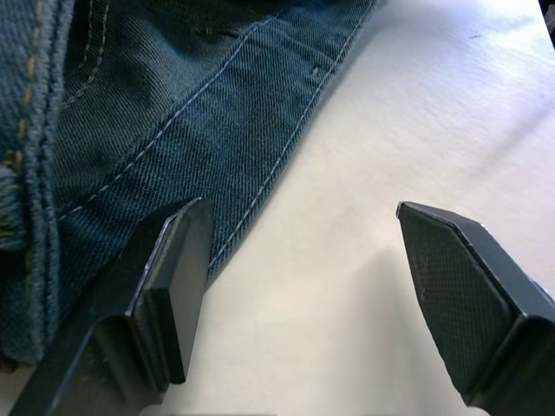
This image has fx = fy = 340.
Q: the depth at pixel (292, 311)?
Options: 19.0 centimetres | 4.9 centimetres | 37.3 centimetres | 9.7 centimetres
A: 9.7 centimetres
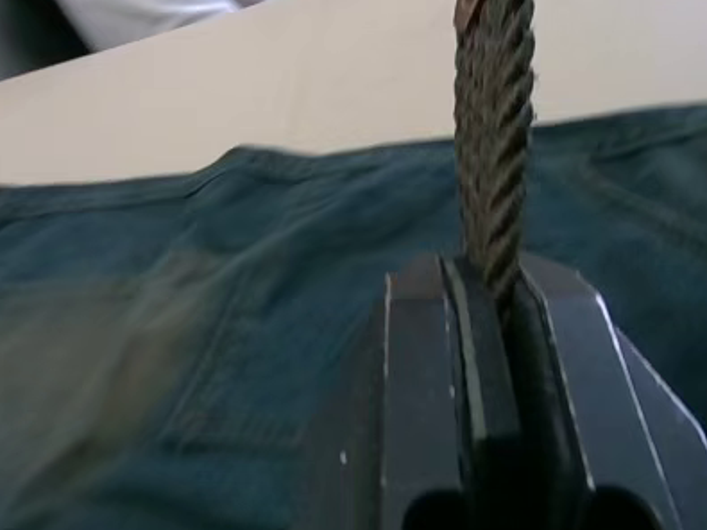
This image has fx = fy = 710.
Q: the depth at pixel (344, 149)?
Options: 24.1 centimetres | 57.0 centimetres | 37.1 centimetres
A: 37.1 centimetres
